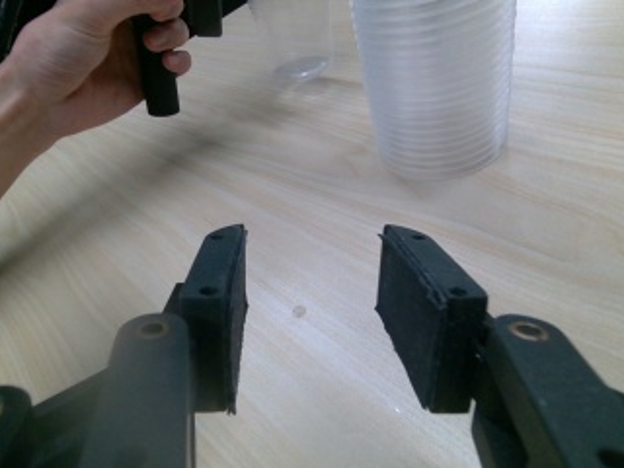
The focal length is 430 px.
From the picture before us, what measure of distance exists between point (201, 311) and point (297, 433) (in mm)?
101

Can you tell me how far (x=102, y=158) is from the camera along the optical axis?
356 millimetres

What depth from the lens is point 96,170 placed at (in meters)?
0.344

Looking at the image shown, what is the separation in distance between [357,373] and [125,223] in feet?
0.630

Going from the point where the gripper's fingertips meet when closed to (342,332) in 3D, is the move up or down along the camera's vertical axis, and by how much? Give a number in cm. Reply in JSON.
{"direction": "down", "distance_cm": 3.5}

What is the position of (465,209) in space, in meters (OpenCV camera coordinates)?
(0.073, -0.012, 0.211)

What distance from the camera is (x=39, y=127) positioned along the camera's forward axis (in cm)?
24.4

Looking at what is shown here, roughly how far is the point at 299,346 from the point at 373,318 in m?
0.033

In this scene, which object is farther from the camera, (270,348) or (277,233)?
(277,233)

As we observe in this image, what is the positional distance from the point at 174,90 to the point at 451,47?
18.7 cm

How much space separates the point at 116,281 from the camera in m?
0.240

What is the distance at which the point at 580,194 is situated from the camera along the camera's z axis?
7.86 inches

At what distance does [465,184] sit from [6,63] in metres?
0.262

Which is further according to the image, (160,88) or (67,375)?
(160,88)

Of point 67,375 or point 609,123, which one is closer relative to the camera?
point 67,375

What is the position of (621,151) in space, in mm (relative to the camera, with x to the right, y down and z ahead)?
(145, -39, 211)

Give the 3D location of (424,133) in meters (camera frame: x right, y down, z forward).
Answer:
(0.054, -0.049, 0.213)

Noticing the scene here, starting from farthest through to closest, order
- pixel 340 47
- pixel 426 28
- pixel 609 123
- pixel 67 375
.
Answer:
pixel 340 47 → pixel 609 123 → pixel 67 375 → pixel 426 28

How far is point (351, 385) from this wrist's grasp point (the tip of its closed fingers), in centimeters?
7.4

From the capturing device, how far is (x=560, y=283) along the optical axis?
17.2 cm

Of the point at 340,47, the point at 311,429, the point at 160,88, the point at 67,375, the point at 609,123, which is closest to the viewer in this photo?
the point at 311,429

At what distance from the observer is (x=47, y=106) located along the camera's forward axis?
0.789 feet

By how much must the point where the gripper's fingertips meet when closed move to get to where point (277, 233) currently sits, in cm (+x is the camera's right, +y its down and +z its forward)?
(-1.8, -0.7, 12.0)

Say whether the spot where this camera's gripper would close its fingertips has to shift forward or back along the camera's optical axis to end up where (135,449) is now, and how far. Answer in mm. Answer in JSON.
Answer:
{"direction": "back", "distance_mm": 64}

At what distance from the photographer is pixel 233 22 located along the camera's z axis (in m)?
0.516

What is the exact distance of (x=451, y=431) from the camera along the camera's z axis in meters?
0.145

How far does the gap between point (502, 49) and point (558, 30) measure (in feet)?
0.490
